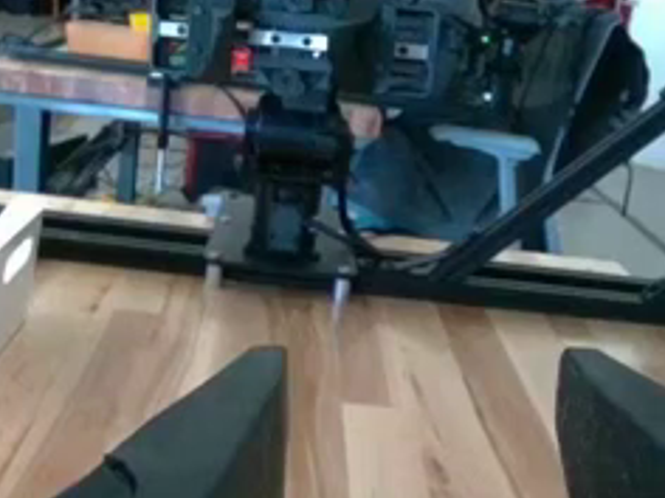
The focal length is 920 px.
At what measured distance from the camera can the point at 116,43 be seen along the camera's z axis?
1939mm

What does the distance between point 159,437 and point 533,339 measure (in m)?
0.676

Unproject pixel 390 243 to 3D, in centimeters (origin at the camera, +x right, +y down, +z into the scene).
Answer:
(5.3, -0.6, 83.1)

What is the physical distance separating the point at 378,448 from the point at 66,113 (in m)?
1.468

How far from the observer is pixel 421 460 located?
52.8cm

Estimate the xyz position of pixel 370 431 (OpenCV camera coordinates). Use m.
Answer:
(0.023, 0.110, 0.554)

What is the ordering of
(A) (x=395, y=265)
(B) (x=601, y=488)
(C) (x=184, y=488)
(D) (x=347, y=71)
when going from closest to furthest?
(C) (x=184, y=488) < (B) (x=601, y=488) < (D) (x=347, y=71) < (A) (x=395, y=265)

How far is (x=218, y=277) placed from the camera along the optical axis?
2.500ft

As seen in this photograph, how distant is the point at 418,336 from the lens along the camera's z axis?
706 millimetres

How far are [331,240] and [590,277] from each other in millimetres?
246

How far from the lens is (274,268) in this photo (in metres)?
0.759

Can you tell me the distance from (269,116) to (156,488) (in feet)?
2.182

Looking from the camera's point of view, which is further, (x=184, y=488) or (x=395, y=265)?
(x=395, y=265)

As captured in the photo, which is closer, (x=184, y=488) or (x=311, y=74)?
(x=184, y=488)

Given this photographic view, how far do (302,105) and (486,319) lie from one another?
235 mm

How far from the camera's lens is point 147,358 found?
609 mm

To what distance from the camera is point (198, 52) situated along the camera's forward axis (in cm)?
61.1

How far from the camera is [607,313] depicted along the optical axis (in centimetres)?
79.3

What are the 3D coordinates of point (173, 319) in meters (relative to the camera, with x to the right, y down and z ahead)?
(-0.117, 0.051, 0.676)

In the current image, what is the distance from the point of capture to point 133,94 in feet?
5.580

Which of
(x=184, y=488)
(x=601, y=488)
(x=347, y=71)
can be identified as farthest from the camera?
(x=347, y=71)

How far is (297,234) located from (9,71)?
3.695ft

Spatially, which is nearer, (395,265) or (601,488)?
(601,488)
